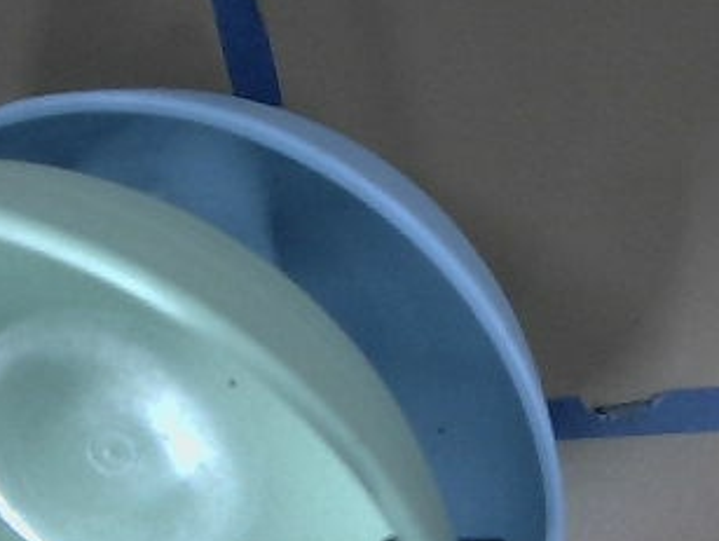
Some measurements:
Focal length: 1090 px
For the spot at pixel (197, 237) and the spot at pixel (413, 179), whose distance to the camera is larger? The spot at pixel (413, 179)
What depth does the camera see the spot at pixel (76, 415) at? About 7.7 in
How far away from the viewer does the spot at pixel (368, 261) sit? About 8.6 in
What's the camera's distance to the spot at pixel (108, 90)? About 8.3 in
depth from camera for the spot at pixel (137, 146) About 8.6 in
